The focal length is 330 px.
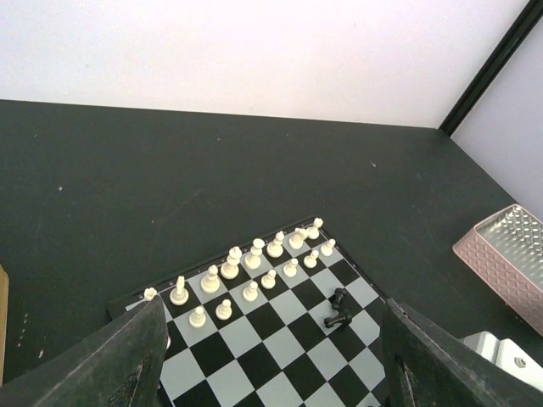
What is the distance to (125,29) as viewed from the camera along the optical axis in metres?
0.501

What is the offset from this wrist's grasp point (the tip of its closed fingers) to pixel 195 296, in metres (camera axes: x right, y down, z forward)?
(-0.080, 0.060, 0.244)

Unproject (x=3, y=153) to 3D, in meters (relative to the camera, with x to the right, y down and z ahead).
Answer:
(-0.349, -0.068, 0.426)

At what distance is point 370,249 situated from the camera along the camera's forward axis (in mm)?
475

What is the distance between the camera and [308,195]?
0.524m

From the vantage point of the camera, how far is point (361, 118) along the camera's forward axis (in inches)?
30.82

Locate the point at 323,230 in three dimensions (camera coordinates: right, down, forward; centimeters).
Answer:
(7.0, 3.4, 45.6)

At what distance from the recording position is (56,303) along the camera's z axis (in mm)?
314

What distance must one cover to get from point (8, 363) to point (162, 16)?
1.581ft

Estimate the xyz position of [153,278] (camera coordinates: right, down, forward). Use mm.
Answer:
(-129, 79, 357)

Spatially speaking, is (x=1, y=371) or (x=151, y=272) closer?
(x=1, y=371)

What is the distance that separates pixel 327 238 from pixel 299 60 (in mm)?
366

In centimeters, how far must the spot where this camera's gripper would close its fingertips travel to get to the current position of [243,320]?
25.5

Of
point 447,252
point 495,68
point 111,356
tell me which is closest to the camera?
point 111,356

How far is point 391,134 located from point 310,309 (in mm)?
529

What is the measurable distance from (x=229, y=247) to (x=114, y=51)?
370mm

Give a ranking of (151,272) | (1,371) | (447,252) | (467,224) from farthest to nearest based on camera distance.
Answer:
(467,224), (447,252), (151,272), (1,371)

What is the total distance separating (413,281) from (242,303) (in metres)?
0.251

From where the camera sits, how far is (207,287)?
34.5 centimetres

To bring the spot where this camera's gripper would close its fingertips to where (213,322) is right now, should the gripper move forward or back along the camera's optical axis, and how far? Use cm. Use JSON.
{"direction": "forward", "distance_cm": 22.9}

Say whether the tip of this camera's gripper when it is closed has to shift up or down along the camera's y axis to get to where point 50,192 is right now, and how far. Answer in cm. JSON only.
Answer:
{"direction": "up", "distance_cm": 5.0}

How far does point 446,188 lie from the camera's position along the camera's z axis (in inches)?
25.74

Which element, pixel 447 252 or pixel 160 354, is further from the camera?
pixel 447 252

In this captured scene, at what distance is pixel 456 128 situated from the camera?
2.851 feet

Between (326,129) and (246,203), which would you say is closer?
(246,203)

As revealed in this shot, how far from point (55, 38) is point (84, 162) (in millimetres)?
200

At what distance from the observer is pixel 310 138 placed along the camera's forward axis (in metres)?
0.647
